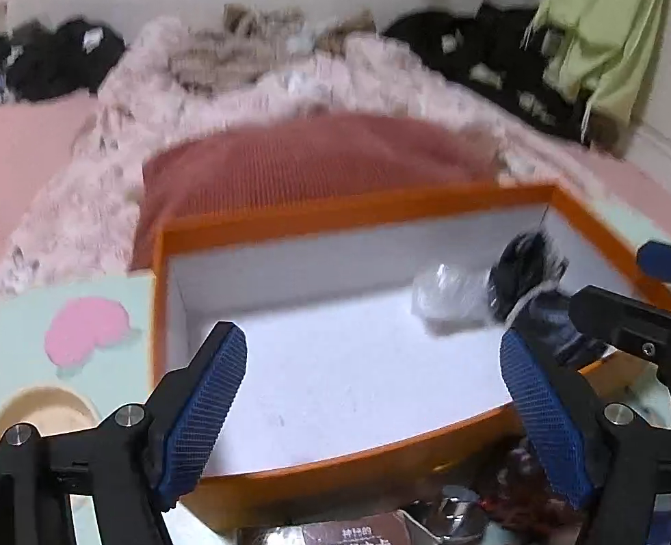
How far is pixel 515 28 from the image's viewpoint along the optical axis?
100.1cm

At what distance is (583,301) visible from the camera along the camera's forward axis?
0.465ft

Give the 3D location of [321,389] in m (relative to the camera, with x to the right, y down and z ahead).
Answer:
(-0.007, 0.060, 0.209)

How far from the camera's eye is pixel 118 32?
39.67 inches

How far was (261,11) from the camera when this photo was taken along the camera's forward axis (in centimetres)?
105.3

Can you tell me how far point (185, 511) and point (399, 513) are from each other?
0.094 m

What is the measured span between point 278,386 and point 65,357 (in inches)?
5.05

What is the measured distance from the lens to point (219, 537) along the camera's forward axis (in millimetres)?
149

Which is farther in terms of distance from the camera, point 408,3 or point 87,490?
point 408,3

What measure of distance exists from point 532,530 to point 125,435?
0.478 ft

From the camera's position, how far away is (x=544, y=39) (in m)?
0.958

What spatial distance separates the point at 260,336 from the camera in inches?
9.09

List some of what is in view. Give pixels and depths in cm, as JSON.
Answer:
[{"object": "orange box", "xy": [345, 204], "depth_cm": 21.8}, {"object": "small mint-green table", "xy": [24, 344], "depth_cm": 20.8}]

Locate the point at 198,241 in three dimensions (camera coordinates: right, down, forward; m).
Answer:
(-0.070, -0.014, 0.207)

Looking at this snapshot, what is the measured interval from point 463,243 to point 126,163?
52.9cm

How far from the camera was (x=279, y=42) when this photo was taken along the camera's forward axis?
976 millimetres

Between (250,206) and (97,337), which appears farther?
(250,206)

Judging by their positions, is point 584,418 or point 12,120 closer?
point 584,418
